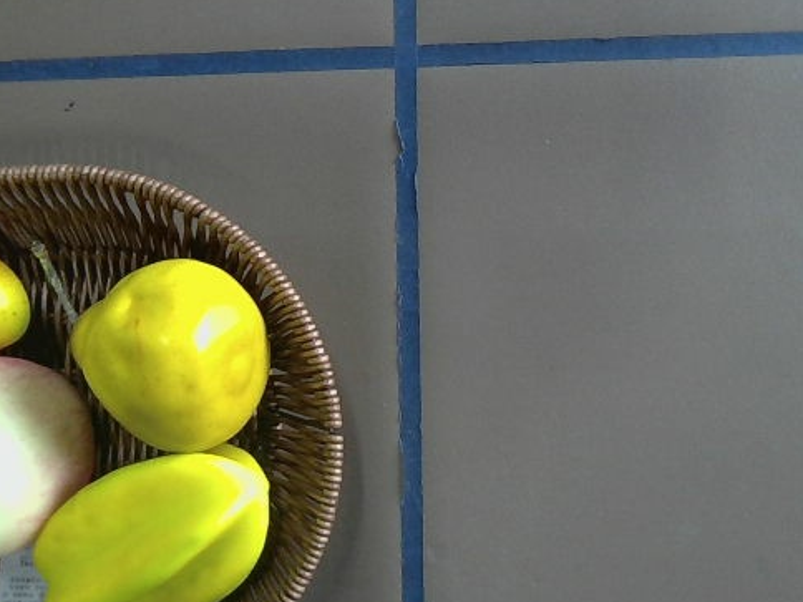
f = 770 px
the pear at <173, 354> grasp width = 0.067 m
